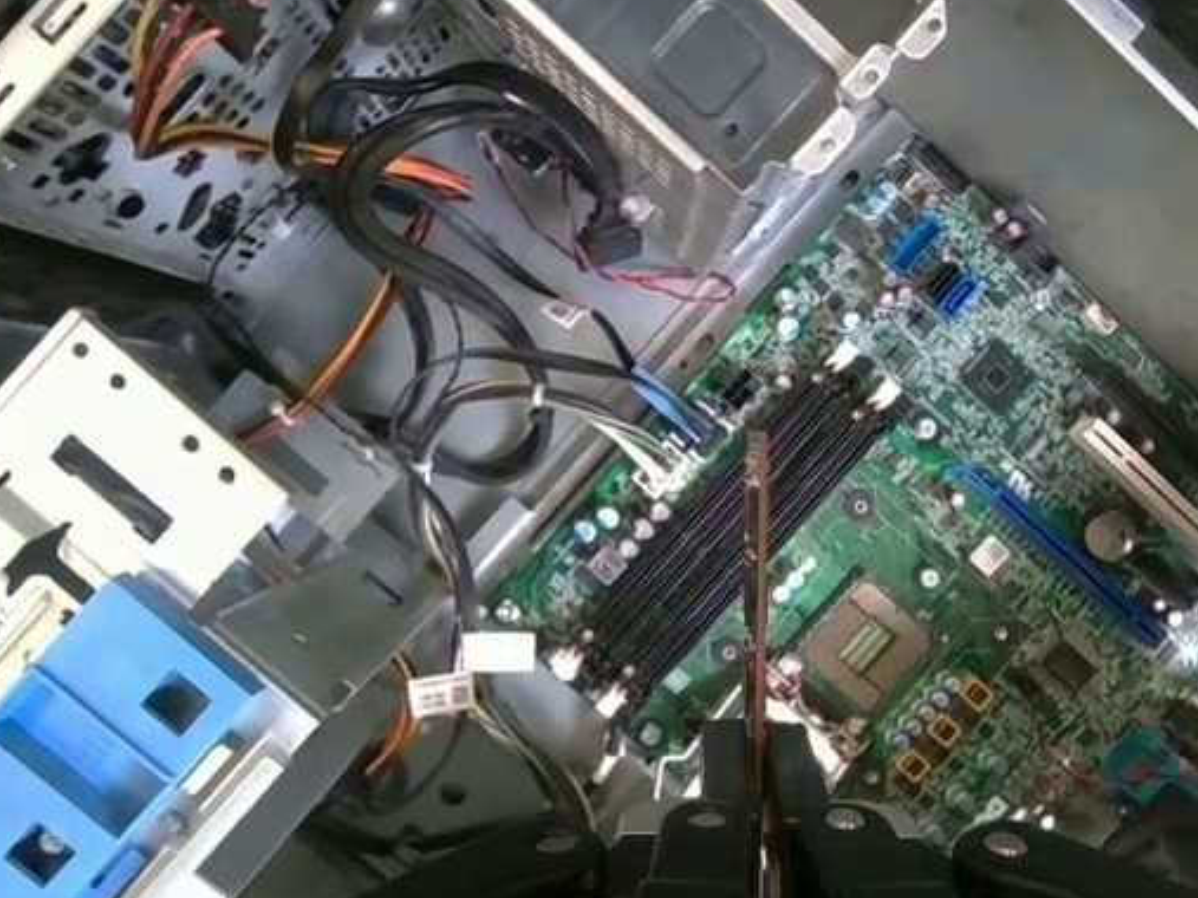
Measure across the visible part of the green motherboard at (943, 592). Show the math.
Physical size: about 22.1 cm
Edges: (708, 367), (1113, 754)
Size in pixels = sqrt((1113 - 708)^2 + (754 - 367)^2) = 560 px
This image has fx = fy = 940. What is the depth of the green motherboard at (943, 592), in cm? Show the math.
Depth = focal length * physical size / size in pixels = 940 * 22.1 / 560 = 37.1 cm
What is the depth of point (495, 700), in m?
0.342
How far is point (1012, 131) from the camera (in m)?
0.303
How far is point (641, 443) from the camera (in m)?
0.307
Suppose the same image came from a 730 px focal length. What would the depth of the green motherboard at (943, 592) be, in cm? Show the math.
Depth = focal length * physical size / size in pixels = 730 * 22.1 / 560 = 28.8 cm
